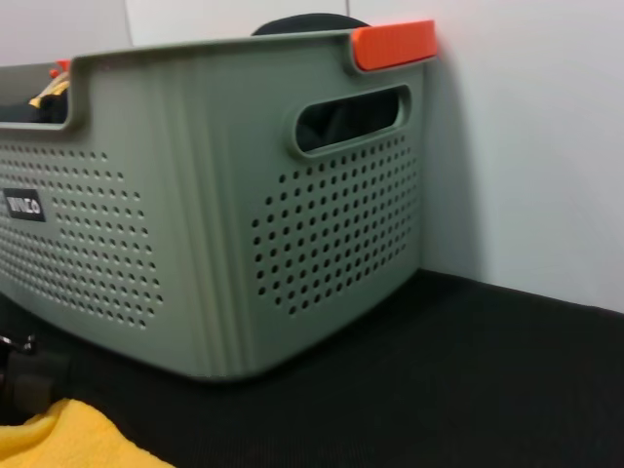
camera depth of the white wall at pixel (526, 146): 46 cm
3D dist the orange clip at pixel (392, 44) to the white wall at pixel (526, 146): 14 cm
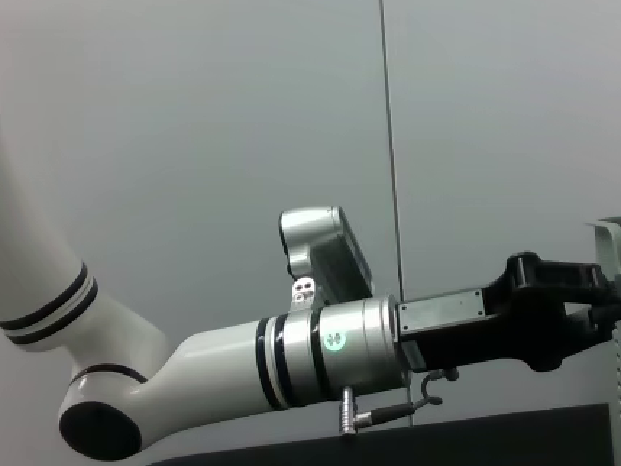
camera depth of the point at (300, 385): 50 cm
3D dist the point at (300, 385) to the point at (371, 311): 6 cm
